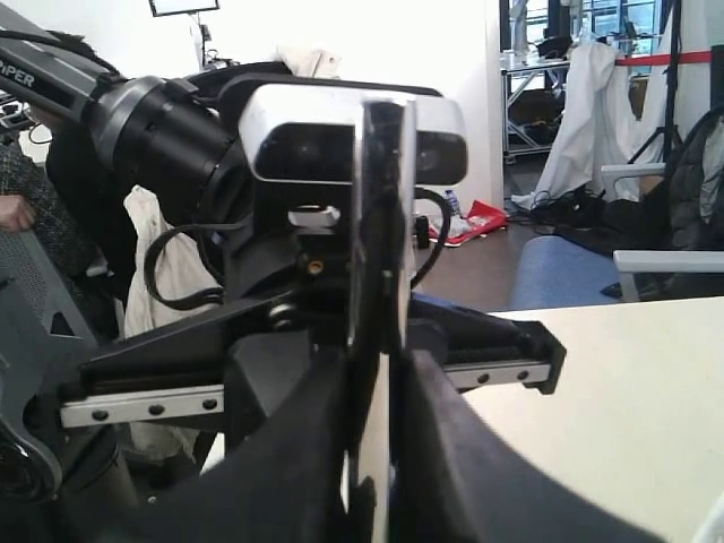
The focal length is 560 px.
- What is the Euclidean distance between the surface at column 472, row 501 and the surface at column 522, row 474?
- 1.2 centimeters.
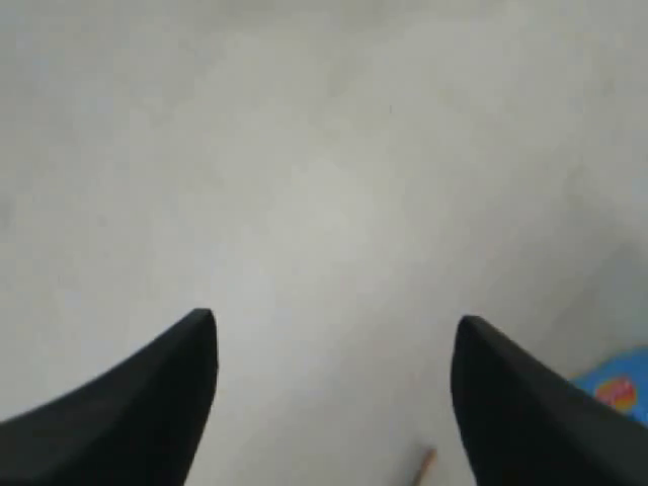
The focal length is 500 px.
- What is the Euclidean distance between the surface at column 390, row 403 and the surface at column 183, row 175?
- 18.4 centimeters.
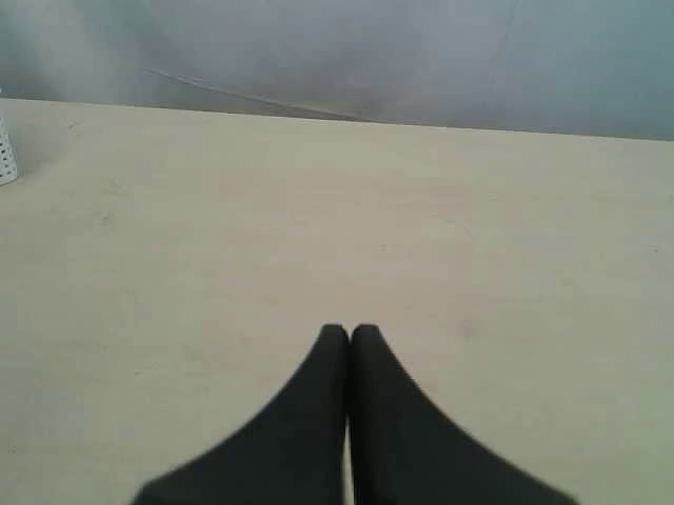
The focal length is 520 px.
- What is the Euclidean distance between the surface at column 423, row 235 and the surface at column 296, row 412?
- 39.6 centimeters.
